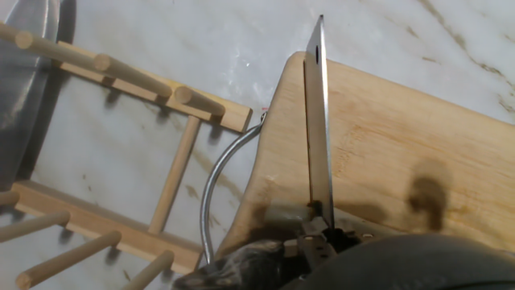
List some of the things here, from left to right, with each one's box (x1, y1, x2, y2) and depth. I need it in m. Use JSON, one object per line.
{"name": "wooden dish rack", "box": [0, 23, 252, 289], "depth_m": 0.276}
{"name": "wooden cutting board", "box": [219, 52, 515, 255], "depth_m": 0.264}

